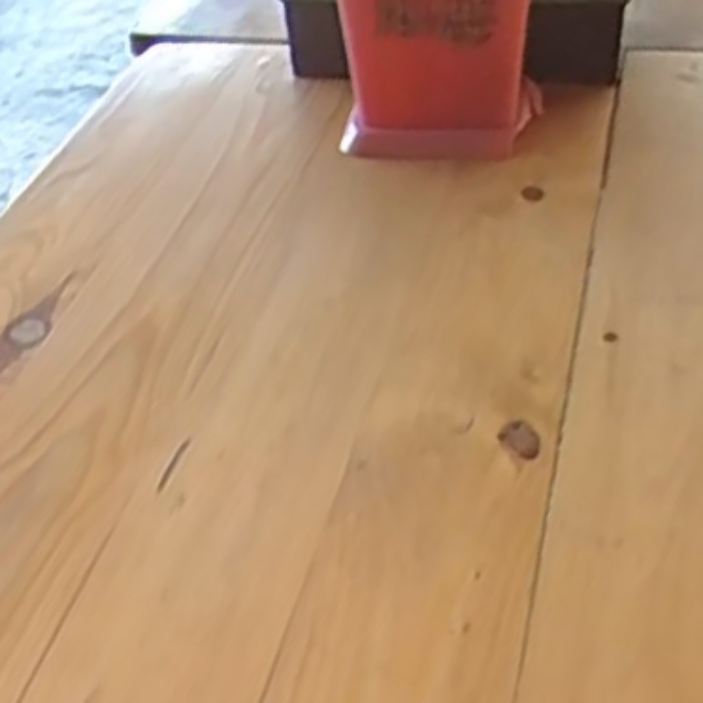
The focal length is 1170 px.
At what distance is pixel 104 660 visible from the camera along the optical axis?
0.44 m

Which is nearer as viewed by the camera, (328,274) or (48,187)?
(328,274)

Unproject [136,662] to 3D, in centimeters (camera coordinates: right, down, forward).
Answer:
(-8.1, 11.8, 43.7)

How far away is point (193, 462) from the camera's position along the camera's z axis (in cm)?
53.2

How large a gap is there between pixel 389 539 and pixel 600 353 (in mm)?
154

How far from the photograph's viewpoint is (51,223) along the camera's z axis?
705 millimetres

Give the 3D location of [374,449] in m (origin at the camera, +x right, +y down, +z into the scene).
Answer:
(0.010, 0.045, 0.535)

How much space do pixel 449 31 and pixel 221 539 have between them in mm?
360

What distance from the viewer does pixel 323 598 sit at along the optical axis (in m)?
0.46

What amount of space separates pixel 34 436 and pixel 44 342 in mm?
72

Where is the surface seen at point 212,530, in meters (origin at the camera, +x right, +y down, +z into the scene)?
(-0.060, 0.077, 0.497)

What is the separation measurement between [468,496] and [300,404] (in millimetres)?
94

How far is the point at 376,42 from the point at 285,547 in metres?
0.35

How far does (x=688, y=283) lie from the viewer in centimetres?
59.2

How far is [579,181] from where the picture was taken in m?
0.70

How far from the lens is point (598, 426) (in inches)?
20.71

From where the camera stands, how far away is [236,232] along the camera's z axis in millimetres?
668

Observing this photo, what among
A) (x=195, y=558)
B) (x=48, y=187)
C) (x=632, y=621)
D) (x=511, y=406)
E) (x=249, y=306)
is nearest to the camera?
(x=632, y=621)

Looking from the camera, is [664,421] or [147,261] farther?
[147,261]

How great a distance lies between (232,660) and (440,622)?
3.15 inches

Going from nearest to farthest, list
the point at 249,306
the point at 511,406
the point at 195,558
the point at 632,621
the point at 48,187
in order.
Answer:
the point at 632,621 < the point at 195,558 < the point at 511,406 < the point at 249,306 < the point at 48,187

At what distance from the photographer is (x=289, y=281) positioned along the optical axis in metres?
0.62

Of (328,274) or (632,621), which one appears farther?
(328,274)
